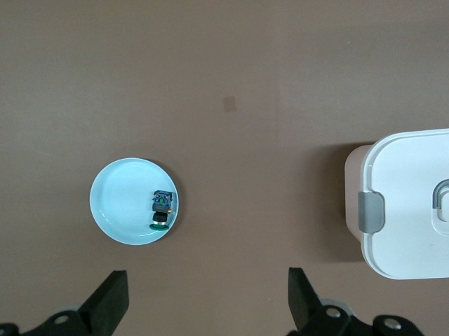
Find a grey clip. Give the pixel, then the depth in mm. [372, 212], 413 millimeters
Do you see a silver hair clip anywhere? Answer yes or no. no
